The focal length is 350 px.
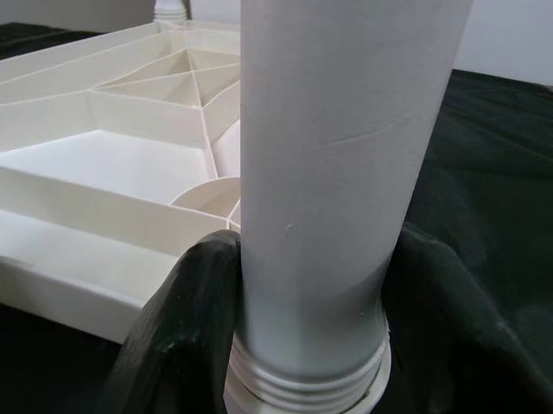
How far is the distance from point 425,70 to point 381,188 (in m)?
0.021

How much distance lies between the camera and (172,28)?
415 millimetres

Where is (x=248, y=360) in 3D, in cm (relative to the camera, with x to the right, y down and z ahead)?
(-0.7, 3.9, 8.5)

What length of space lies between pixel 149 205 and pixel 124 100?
0.445ft

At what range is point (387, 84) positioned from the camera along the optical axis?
5.5 centimetres

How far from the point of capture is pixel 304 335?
0.254 ft

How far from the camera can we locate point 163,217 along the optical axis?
158 mm

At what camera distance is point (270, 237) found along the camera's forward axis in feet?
0.224

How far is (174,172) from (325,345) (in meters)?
0.172

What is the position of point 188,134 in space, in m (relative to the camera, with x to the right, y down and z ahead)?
(-0.062, -0.048, 0.249)

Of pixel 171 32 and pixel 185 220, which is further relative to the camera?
pixel 171 32

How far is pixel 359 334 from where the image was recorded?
0.081m

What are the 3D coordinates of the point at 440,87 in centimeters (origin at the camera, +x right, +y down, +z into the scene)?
(2.8, -2.0, 6.1)

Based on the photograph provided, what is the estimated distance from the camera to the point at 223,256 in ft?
0.247

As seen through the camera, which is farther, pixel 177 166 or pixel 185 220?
pixel 177 166

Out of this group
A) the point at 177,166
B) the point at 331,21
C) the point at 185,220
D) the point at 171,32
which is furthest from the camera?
the point at 171,32

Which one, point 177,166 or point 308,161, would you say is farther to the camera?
point 177,166

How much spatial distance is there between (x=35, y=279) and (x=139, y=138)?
0.518ft

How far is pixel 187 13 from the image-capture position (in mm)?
514

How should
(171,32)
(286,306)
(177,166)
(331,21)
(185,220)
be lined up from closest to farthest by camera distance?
(331,21), (286,306), (185,220), (177,166), (171,32)

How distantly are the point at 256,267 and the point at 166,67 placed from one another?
316mm

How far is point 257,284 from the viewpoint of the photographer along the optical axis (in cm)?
7.5

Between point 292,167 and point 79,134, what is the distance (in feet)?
0.838
